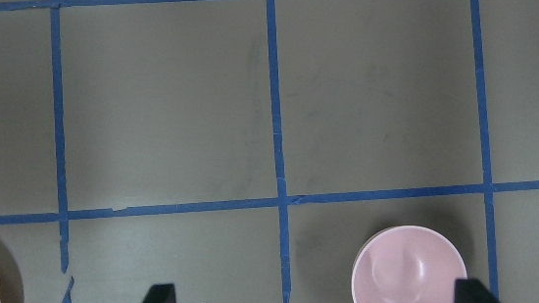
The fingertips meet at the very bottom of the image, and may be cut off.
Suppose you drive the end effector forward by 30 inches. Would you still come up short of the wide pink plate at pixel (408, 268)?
No
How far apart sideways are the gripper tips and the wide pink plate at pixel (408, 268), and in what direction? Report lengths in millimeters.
right: 130
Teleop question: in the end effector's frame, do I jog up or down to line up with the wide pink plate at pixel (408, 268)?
down
